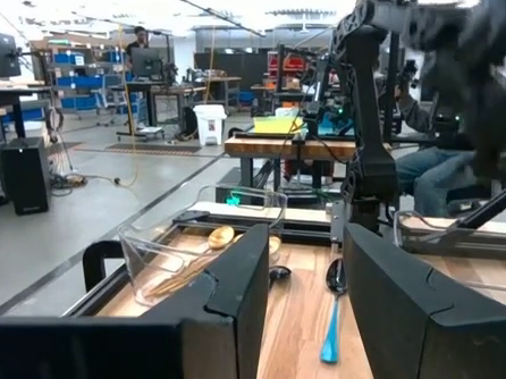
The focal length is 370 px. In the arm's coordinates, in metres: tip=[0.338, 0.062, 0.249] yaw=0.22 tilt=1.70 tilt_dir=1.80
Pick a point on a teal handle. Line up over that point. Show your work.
Teal handle: at (330, 351)
Where the gripper would land: below the picture
Gap right in the picture ~ 0.053 m
Gap up in the picture ~ 0.270 m
Picture right, in the arm's axes = (cos(yaw), sin(yaw)) = (cos(0.22), sin(0.22)) = (0.976, 0.218)
Picture up, in the arm's axes = (-sin(yaw), cos(yaw)) = (-0.218, 0.976)
Move = gap right * picture right + gap up * picture up = 0.053 * (0.976, 0.218) + 0.270 * (-0.218, 0.976) = (-0.007, 0.275) m
New position = tip + move = (0.338, 0.062) + (-0.007, 0.275) = (0.331, 0.337) m
Distance to move = sqrt((-0.007)**2 + 0.275**2) = 0.275 m
Lined up to begin with (within 0.02 m)? 0.275 >= 0.02, so no
